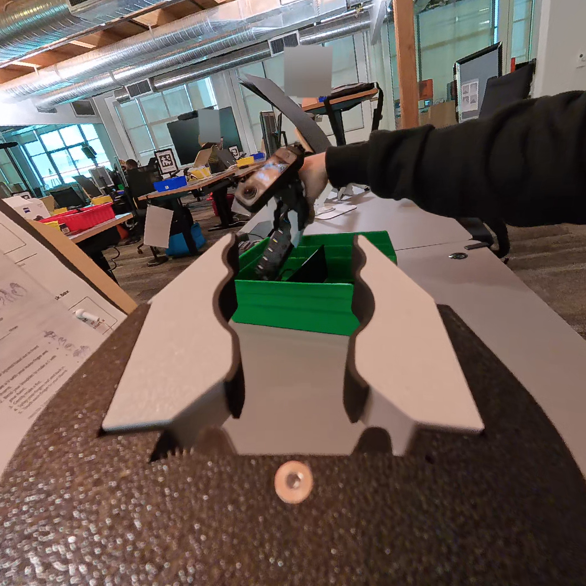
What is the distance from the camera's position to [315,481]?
5.3 centimetres

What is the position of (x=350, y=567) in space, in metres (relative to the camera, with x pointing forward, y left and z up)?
(0.045, -0.008, -0.036)

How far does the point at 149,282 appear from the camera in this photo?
10.236 ft

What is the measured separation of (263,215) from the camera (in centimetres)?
142.2

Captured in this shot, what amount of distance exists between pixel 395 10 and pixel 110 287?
13.494 feet

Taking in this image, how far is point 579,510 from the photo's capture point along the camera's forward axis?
53 mm

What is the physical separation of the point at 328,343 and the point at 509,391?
0.429 m

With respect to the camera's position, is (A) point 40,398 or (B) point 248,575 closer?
(B) point 248,575

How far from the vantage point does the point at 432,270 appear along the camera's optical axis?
0.615 meters

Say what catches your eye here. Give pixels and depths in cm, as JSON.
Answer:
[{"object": "grey table", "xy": [486, 300], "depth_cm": 49.4}, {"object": "green bin", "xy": [294, 304], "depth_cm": 50.6}, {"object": "hub", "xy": [274, 256], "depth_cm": 61.8}]

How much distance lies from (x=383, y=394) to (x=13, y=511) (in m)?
0.068

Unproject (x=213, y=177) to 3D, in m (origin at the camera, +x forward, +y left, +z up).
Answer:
(3.471, 0.906, 1.354)

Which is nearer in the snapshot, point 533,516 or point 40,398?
point 533,516

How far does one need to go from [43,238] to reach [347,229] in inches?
30.68

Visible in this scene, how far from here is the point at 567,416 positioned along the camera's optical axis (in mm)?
311

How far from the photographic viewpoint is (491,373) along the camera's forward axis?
74 mm

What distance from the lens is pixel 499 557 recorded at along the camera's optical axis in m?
0.045

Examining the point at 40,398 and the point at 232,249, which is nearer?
the point at 232,249
